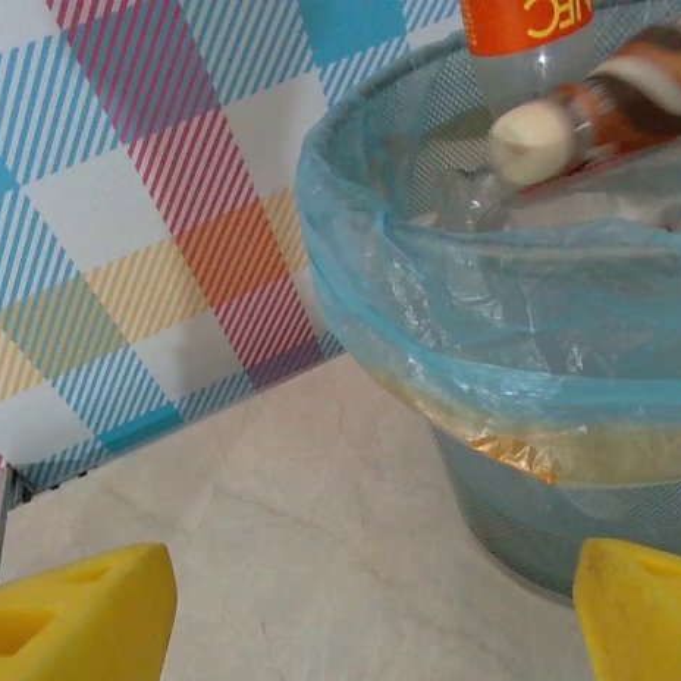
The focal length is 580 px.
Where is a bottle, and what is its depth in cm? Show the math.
Location: (529, 44)
Edge pixels: (471, 58), (593, 58)
Span in pixels = 593 - 471 = 122 px
True span ~ 5.7 cm
Distance from the camera = focal length * true span / span in pixels = 580 * 5.7 / 122 = 27.1 cm
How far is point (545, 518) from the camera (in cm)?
30.0
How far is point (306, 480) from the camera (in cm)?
48.7
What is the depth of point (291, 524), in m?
0.458
